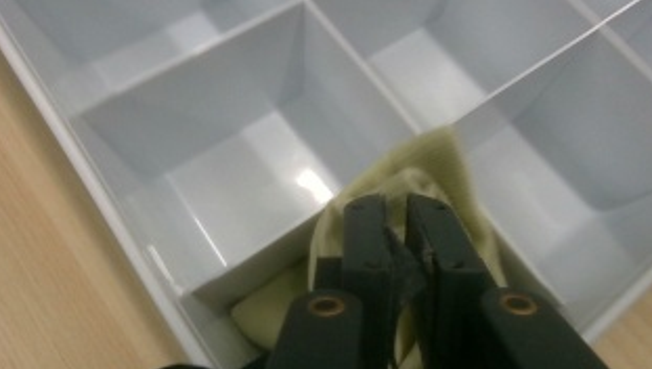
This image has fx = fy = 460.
Measured in 3D, the distance from the spot at pixel (221, 13) to the spot at pixel (372, 317) is 18 centimeters.
The camera sees the spot at pixel (221, 13) at a depth of 21 centimeters.
In this image, the depth of the spot at pixel (372, 317) is roughly 7 centimeters.
The spot at pixel (158, 49) lies at roughly 20 centimeters from the camera.
The camera's distance to the spot at pixel (560, 87) comes out to 18 centimeters.
